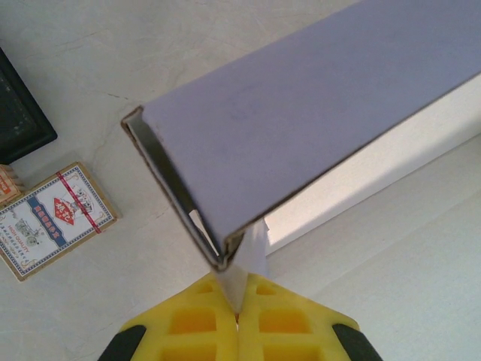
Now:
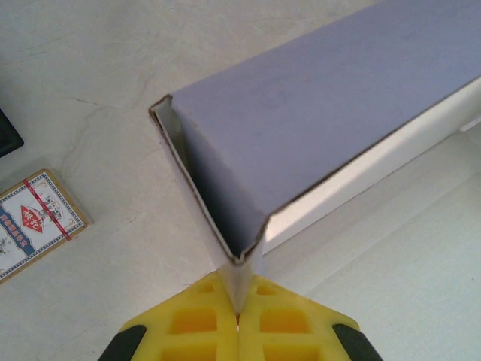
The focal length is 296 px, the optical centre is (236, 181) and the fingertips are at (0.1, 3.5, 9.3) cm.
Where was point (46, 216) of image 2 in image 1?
[78, 208]
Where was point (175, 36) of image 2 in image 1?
[206, 32]
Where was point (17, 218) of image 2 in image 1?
[50, 210]
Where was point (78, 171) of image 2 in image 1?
[108, 165]
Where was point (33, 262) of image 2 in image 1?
[64, 254]
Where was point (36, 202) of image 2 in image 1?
[68, 195]
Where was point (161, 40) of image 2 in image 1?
[192, 36]
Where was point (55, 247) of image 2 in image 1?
[85, 240]
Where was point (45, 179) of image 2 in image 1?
[77, 172]
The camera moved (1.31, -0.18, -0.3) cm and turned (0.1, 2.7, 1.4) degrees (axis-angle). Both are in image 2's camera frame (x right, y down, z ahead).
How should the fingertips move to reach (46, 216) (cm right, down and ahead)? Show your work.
Match in image 1: (78, 208)
Lens distortion: small
Corrected for the turn = (78, 208) rotated by (-0.1, -2.7, -1.4) degrees = (60, 213)
Shift in x = 60 - 46 = 14 px
Pixels from centre = 60 - 236 = -176 px
Depth = (focal length * move right - pixels from centre * move ahead) / shift = (296 * 1.31 - (-176) * (-0.3)) / 14 = (387.76 - 52.8) / 14 = 334.96 / 14 = 23.9 cm
Right of the camera ≈ -15.5 cm
Down from the camera ≈ 2.8 cm
Offset = (right, down, depth) - fingertips = (-15.5, 2.8, 23.9) - (0.1, 3.5, 9.3) = (-15.6, -0.7, 14.6) cm
Between the fingers? no
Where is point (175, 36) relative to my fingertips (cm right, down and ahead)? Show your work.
Match in image 1: (206, 32)
Lens distortion: small
Corrected for the turn = (206, 32) rotated by (-0.1, -2.7, -1.4) degrees = (188, 33)
Shift in x = 188 - 175 = 13 px
Pixels from centre = 188 - 236 = -48 px
Depth = (focal length * move right - pixels from centre * move ahead) / shift = (296 * 1.31 - (-48) * (-0.3)) / 13 = (387.76 - 14.4) / 13 = 373.36 / 13 = 28.7 cm
Right of the camera = (x - centre x) * depth / focal length = (175 - 236) * 28.7 / 296 = -5.9 cm
Down from the camera = (y - centre y) * depth / focal length = (36 - 181) * 28.7 / 296 = -14.1 cm
Offset = (right, down, depth) - fingertips = (-5.9, -14.1, 28.7) - (0.1, 3.5, 9.3) = (-6.0, -17.6, 19.4) cm
Between the fingers? no
